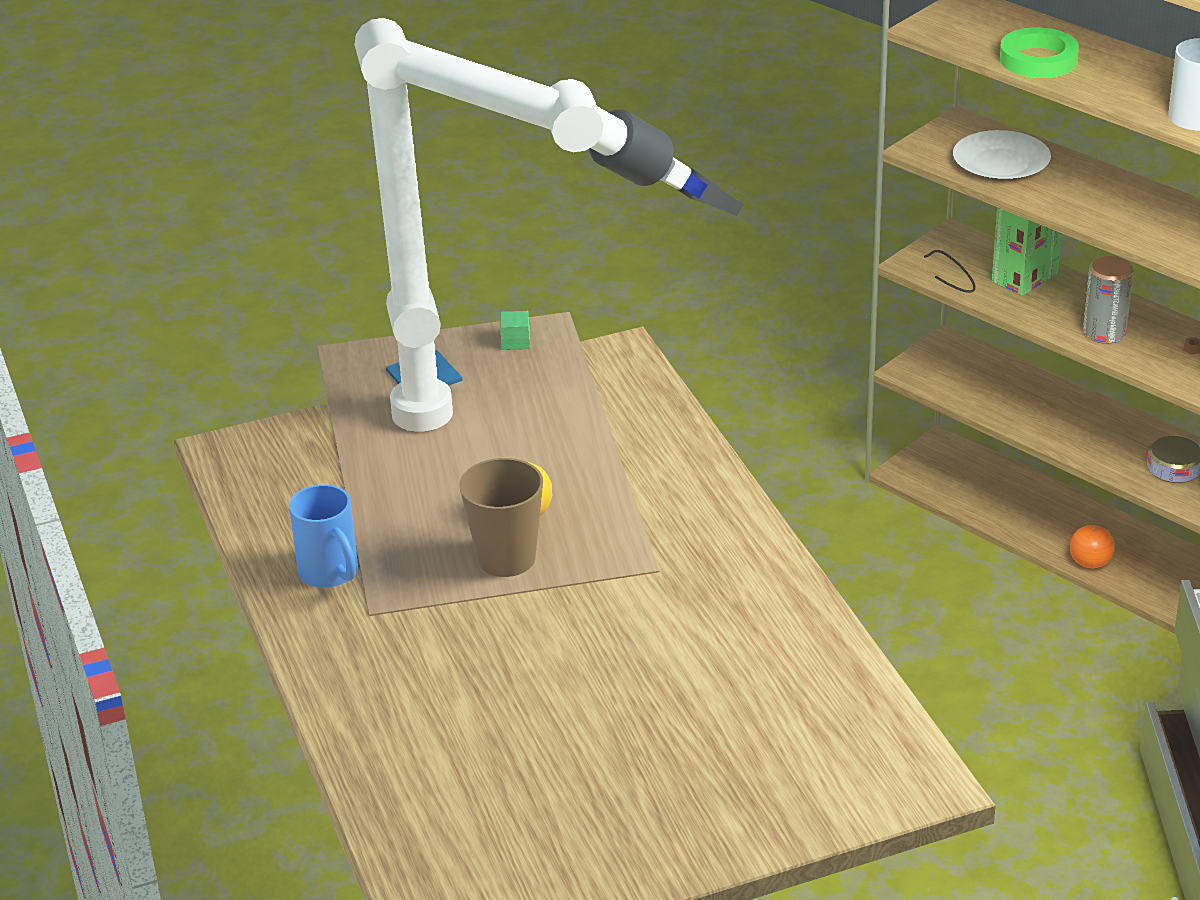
Which is further into the scene, the block at [515, 330] or the cup at [503, 513]?
the block
Tell me the distance between the cup at [503, 513] and the mug at [323, 535].
approximately 0.2 meters
Say how far the spot at [767, 846] is from the block at [515, 330].
approximately 0.9 meters
